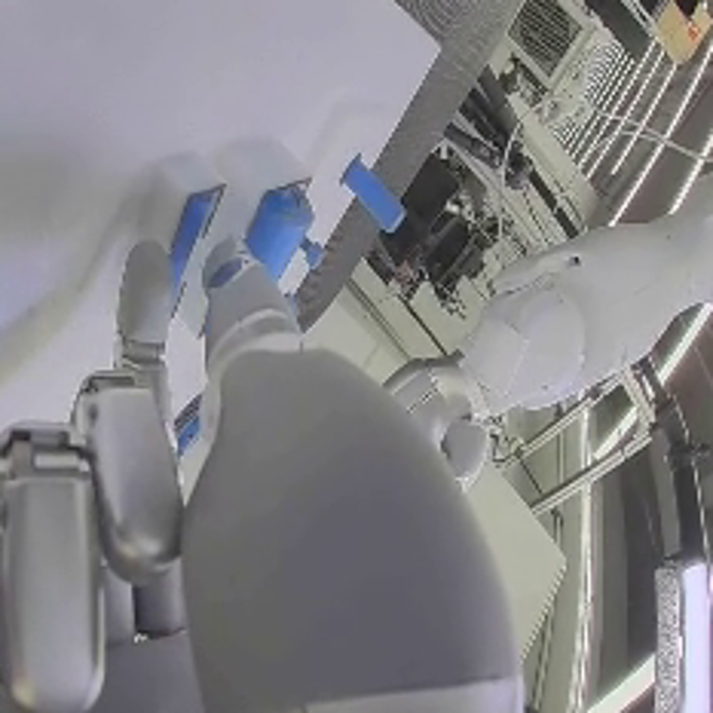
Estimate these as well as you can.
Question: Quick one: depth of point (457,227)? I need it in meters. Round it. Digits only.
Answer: 1.59

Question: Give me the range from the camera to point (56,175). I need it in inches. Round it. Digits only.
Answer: 3

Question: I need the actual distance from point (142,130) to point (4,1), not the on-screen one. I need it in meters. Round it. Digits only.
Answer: 0.06

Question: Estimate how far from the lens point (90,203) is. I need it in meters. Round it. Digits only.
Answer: 0.10

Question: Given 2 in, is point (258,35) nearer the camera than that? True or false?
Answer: False.

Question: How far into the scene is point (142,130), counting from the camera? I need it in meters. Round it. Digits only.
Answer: 0.10

